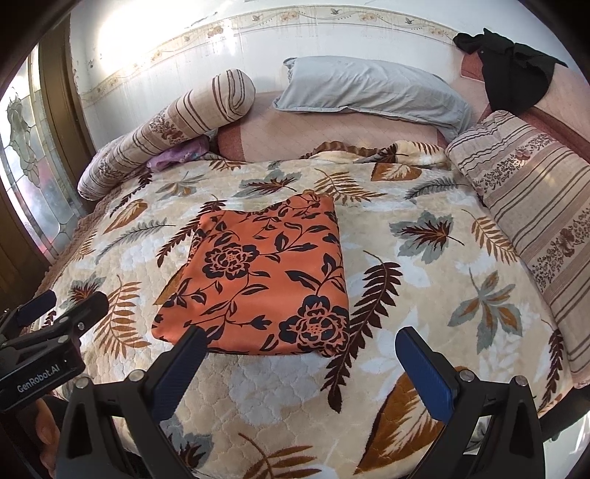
depth excess of pixel (152, 181) over the pillows at pixel (368, 85) - 16.8cm
camera-to-pixel (375, 419) distance - 18.7cm
camera range to pixel (401, 87) - 42.8cm
